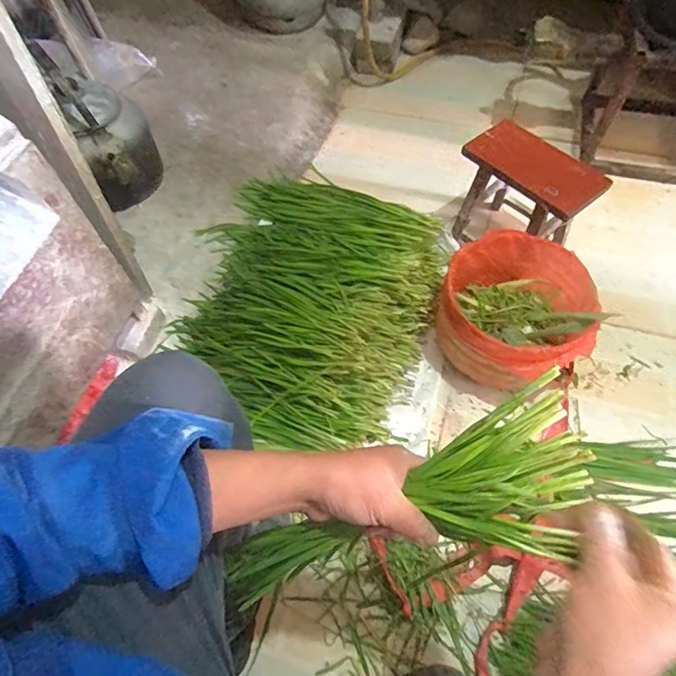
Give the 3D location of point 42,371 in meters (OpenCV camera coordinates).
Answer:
(-0.464, 0.053, 0.748)

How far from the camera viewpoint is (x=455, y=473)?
0.403 m

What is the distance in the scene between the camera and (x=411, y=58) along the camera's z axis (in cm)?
161.1

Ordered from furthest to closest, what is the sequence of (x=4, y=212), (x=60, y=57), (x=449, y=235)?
(x=60, y=57) > (x=449, y=235) > (x=4, y=212)

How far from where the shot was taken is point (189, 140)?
134.0cm

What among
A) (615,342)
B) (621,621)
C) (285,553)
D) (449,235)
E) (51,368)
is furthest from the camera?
(449,235)

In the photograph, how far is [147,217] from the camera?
1.192m

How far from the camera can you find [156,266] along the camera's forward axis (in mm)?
1133

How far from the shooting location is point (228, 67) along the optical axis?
57.15 inches

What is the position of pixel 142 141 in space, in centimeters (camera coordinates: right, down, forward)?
(-44.5, -44.8, 108.7)

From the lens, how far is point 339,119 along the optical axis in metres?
1.475

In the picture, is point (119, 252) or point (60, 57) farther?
point (60, 57)

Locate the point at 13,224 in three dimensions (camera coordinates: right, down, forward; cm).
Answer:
(-40.2, -14.0, 59.1)

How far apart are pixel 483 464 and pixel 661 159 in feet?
4.175

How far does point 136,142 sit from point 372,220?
56.5 centimetres

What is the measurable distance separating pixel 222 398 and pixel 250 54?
4.480 feet

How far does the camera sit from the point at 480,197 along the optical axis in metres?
1.064

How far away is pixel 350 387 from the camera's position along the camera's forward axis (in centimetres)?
92.3

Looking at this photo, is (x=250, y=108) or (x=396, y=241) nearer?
(x=396, y=241)

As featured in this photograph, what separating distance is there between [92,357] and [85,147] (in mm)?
505

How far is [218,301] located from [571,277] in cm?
74.9

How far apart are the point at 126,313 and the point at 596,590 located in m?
0.864

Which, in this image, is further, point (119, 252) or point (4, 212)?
point (119, 252)
